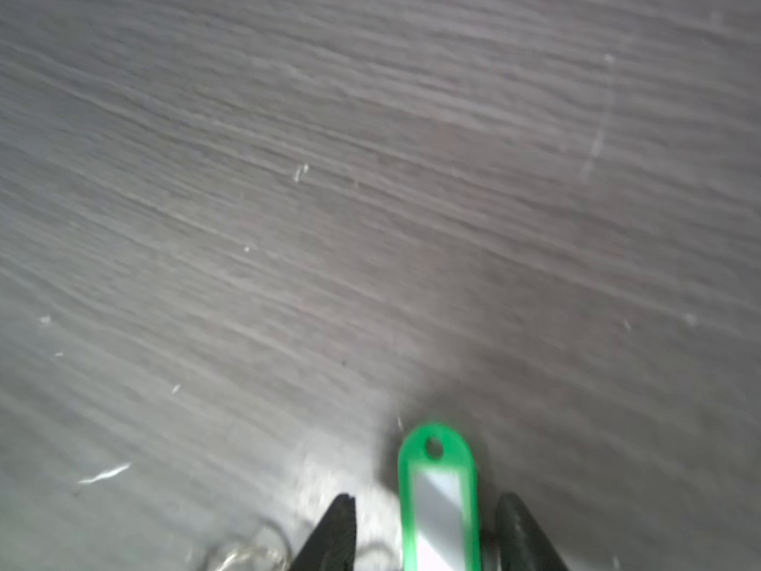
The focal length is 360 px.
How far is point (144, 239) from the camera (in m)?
0.122
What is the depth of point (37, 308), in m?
0.133
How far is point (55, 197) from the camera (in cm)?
12.9
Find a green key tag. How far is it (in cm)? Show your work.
Location: (435, 459)
Opposite edges: (402, 526), (478, 521)
Apparent span = √((478 − 402)² + (526 − 521)²) = 76 px
Real span ≈ 2.1 cm
Depth = focal length × real span ÷ apparent span = 360 × 2.1 ÷ 76 = 9.9 cm
